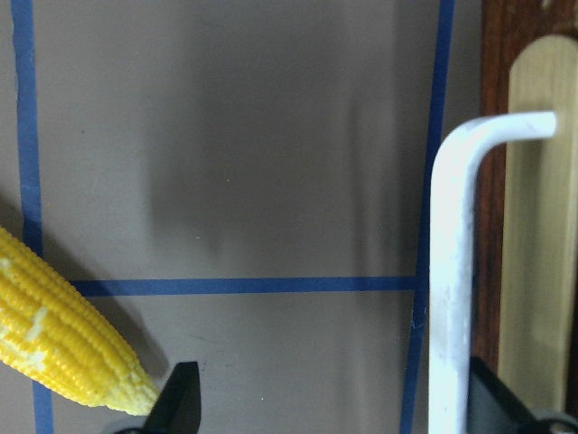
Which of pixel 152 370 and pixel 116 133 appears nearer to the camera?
pixel 116 133

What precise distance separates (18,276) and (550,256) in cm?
22.5

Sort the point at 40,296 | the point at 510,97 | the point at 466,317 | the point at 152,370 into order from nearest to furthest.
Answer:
1. the point at 466,317
2. the point at 510,97
3. the point at 40,296
4. the point at 152,370

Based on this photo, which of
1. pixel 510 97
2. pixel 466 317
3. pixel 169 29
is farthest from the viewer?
pixel 169 29

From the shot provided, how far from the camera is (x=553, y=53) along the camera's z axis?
0.12 m

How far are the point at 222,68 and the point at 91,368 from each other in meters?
0.18

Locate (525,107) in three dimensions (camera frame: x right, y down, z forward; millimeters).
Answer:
(76, -36, 136)

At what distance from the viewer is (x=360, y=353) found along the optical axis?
0.29m

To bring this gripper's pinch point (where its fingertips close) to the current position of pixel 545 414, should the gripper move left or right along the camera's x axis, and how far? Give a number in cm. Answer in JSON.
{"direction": "right", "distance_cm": 6.9}

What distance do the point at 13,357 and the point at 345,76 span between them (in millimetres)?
235

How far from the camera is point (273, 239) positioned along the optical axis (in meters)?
0.27

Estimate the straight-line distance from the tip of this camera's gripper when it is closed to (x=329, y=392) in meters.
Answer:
0.15

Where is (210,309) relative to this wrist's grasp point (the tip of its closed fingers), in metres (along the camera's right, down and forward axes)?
(-0.063, 0.000, 0.104)

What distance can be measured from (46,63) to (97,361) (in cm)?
15.9

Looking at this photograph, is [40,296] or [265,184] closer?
[40,296]

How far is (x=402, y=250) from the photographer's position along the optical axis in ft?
0.93

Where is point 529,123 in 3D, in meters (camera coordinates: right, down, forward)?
(0.068, -0.027, 0.120)

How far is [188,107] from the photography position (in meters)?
0.24

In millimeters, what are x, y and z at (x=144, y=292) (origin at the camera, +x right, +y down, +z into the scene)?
(-89, 45, 254)

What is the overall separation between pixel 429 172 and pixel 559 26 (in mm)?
121

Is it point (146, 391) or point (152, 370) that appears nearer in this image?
point (146, 391)

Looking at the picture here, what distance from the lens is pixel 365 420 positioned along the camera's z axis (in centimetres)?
30.2

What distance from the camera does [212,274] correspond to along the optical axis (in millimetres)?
261

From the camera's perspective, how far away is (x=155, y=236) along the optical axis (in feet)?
0.82

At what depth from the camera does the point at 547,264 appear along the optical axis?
0.13m

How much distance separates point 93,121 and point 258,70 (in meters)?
0.10

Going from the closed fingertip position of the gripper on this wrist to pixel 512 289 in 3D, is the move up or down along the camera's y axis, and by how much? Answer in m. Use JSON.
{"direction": "up", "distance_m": 0.032}
